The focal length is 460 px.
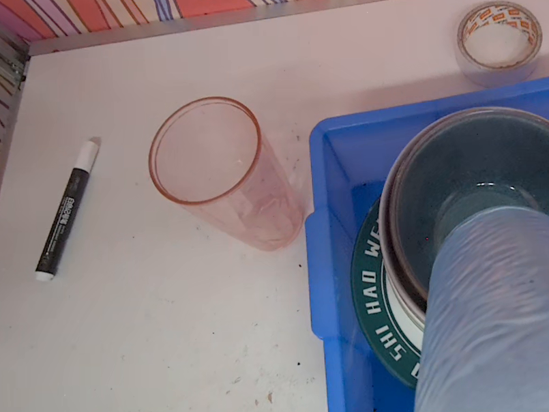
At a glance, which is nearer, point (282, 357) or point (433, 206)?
point (433, 206)

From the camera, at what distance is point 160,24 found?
66.3 centimetres

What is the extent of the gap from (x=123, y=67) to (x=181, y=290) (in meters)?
0.284

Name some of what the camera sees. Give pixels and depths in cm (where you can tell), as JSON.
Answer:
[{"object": "pink tumbler", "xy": [219, 171]}, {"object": "white tabletop", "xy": [177, 385], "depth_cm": 45.5}, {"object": "tape roll", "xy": [499, 41], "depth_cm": 46.7}, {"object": "marker", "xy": [66, 207], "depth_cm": 55.7}]

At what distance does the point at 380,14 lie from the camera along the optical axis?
537mm

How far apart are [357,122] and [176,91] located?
28.1cm

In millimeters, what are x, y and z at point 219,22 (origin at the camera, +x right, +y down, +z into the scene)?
(-59, -213, 622)

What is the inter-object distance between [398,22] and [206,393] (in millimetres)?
420

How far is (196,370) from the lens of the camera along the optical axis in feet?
1.486

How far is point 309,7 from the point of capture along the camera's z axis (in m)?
0.588

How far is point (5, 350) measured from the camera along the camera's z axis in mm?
531

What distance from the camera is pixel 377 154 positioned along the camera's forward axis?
0.411m

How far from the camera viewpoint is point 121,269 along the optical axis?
52.2cm

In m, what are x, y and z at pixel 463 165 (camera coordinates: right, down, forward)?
(0.136, -0.028, 0.311)

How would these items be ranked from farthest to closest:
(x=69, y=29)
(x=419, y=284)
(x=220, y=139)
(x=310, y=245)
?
(x=69, y=29) > (x=220, y=139) > (x=310, y=245) > (x=419, y=284)

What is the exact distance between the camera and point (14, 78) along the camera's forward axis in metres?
0.732

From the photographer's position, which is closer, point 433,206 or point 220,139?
point 433,206

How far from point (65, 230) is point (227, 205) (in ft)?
0.862
